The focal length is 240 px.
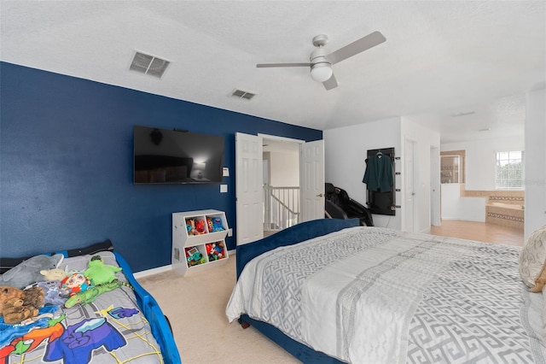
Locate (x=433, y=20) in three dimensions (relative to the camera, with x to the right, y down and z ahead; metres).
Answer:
(1.44, -1.45, 2.17)

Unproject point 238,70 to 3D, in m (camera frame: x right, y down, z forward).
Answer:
(-0.44, -1.40, 3.05)

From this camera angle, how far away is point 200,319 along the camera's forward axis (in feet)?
7.08

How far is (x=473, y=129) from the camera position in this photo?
585 centimetres

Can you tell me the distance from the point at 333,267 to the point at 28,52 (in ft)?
11.1

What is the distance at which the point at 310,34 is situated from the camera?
2.34 metres

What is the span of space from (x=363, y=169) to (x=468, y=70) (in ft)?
7.97

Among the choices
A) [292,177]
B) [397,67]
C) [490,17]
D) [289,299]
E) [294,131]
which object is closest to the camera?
[289,299]

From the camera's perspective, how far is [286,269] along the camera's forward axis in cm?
165

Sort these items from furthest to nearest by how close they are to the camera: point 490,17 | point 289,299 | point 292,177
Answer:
point 292,177, point 490,17, point 289,299

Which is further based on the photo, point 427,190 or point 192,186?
point 427,190

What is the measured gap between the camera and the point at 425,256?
1.81m

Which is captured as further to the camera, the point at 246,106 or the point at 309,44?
the point at 246,106

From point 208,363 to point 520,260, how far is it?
208cm

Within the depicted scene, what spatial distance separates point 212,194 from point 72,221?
177 centimetres

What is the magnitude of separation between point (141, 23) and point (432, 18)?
262 cm

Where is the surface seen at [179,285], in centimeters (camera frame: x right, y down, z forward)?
(-111, 124, 289)

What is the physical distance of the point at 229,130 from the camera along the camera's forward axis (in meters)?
4.09

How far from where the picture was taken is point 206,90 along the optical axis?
3398mm

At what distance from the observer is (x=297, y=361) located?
5.40 feet

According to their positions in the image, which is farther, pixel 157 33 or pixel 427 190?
pixel 427 190

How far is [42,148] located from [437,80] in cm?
482

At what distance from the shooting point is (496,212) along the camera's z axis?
6.37 m
